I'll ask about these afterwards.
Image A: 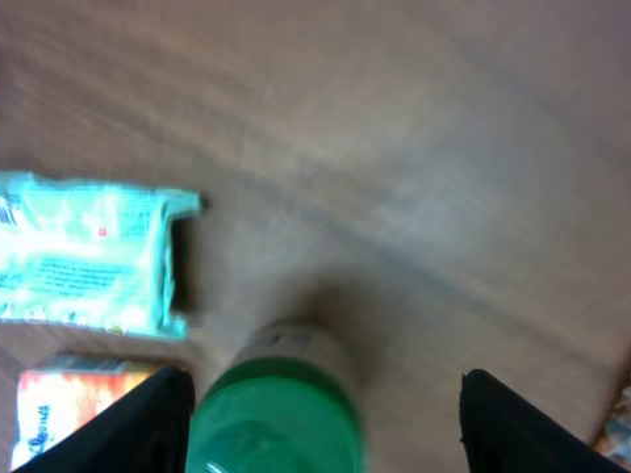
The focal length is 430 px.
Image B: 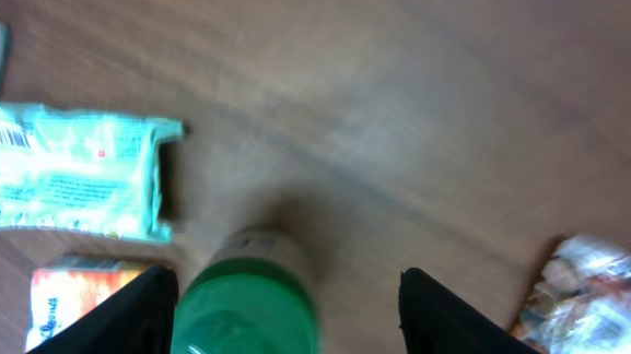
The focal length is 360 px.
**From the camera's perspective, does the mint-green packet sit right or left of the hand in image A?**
Left

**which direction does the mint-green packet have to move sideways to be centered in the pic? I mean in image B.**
Right

